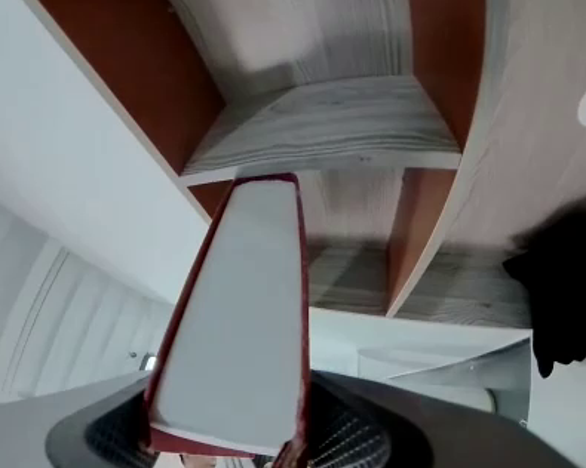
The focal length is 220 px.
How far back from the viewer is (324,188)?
13.56 inches

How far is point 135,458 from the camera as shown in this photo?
51 millimetres

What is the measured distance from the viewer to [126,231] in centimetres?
62.2

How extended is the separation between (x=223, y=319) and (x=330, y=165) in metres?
0.116

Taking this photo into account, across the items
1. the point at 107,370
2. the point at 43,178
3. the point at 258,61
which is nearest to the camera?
the point at 258,61

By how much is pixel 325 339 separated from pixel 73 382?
6.611ft

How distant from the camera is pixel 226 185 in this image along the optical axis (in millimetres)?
240

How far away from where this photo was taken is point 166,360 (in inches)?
3.12

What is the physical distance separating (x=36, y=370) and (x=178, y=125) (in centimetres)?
198.1

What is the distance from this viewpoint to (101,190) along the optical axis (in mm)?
438

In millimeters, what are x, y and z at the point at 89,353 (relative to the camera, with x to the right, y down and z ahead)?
(-1599, 940, 1148)

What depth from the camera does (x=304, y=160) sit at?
0.496 ft

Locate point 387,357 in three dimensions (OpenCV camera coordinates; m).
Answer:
(0.711, 0.840, 1.442)

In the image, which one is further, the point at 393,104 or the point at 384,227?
the point at 384,227

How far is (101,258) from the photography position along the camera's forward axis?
39.26 inches

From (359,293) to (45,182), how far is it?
919mm

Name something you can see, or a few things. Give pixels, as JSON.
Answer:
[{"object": "book", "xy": [241, 322]}]

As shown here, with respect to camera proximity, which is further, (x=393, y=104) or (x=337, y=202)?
(x=337, y=202)
